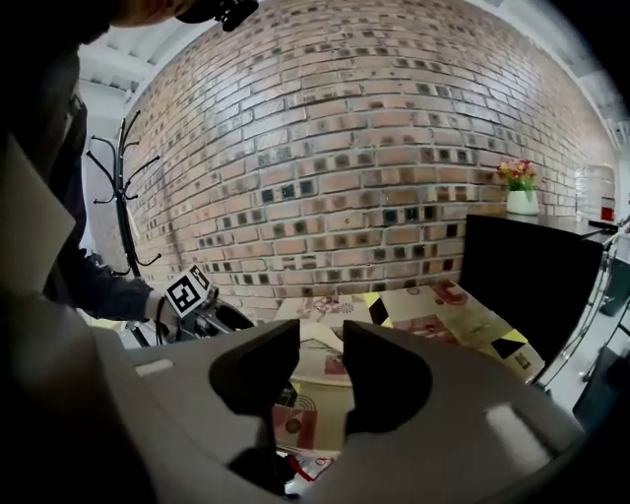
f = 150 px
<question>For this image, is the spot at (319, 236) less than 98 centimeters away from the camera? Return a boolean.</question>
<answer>true</answer>
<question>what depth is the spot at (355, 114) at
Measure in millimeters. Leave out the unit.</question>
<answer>349</answer>
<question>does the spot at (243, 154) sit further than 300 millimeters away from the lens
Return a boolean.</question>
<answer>true</answer>
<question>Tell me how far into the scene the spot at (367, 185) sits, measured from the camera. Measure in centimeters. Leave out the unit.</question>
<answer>40.0</answer>
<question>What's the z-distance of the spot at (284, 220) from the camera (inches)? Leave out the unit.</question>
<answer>18.8</answer>
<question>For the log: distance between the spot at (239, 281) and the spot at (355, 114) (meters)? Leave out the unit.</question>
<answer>0.749</answer>
